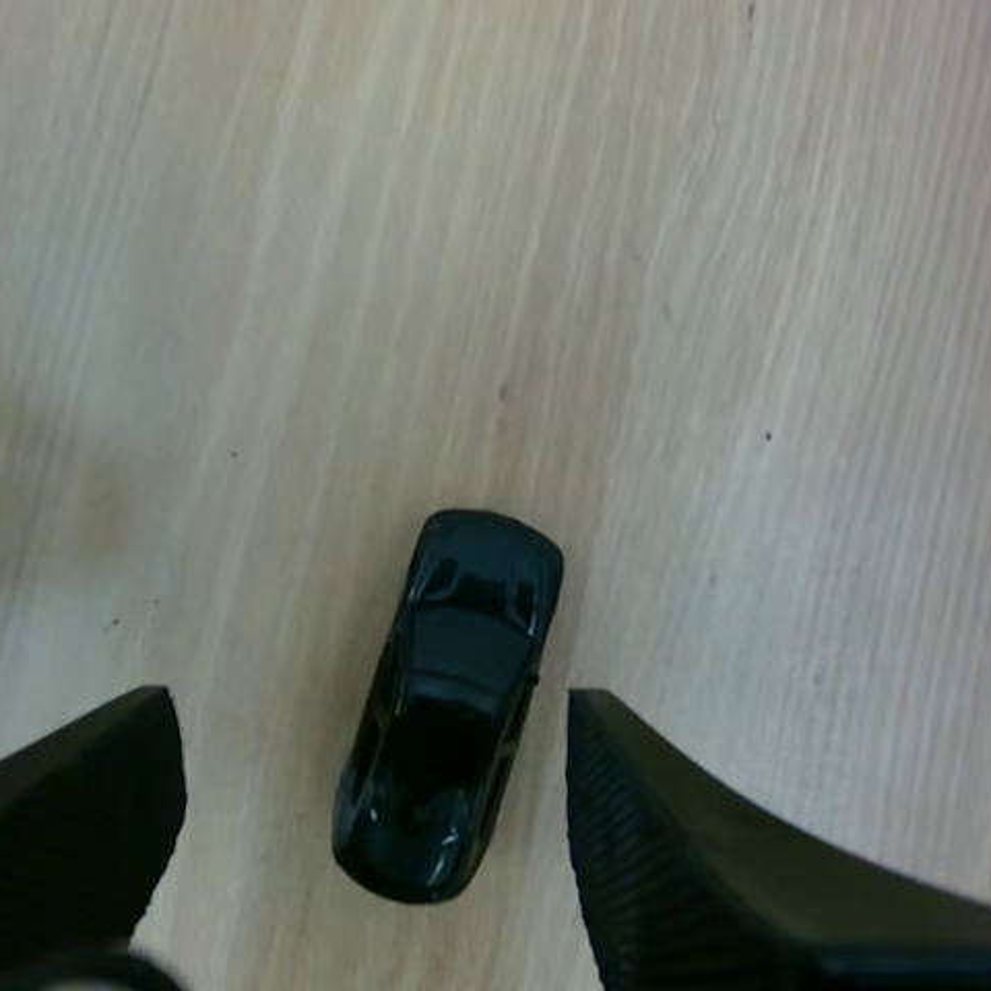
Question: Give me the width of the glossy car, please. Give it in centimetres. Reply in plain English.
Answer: 2.6 centimetres, roughly.

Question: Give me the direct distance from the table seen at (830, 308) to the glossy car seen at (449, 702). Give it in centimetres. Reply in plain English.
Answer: My estimate is 10.6 centimetres.

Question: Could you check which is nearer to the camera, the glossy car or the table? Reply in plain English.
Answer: The glossy car is closer.

